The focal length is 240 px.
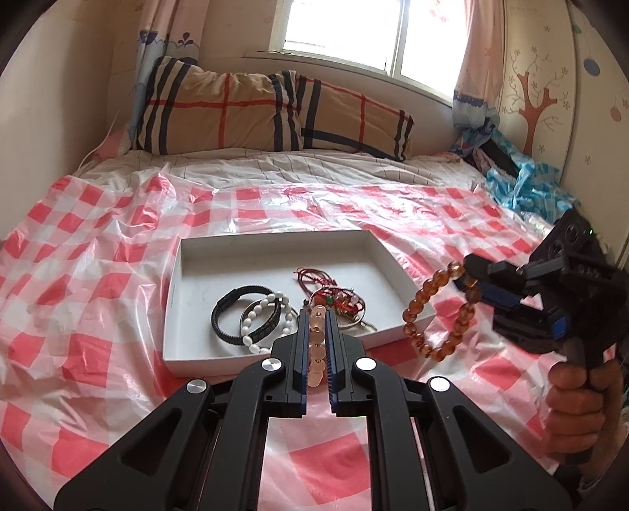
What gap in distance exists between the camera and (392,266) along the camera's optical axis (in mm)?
337

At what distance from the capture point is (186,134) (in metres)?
0.68

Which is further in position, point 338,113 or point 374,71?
point 374,71

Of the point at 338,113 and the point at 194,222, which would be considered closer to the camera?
the point at 194,222

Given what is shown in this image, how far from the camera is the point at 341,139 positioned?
906 millimetres

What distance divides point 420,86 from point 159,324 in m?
1.60

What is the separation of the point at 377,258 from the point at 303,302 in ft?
0.49

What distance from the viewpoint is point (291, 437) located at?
156 millimetres

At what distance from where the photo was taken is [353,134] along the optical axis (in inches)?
35.87

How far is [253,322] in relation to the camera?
24.9 cm

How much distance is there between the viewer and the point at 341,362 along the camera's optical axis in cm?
8.1

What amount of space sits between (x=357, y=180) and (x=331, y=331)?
695 millimetres

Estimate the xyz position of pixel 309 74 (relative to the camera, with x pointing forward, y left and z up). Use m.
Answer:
(0.851, 0.016, 0.800)

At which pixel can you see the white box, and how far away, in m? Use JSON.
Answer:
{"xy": [271, 246], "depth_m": 0.342}

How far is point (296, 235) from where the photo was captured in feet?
1.15

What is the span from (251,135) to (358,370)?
34.17 inches

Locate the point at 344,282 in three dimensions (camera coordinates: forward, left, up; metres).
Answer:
(0.329, -0.043, -0.035)

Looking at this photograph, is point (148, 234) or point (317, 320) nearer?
point (317, 320)
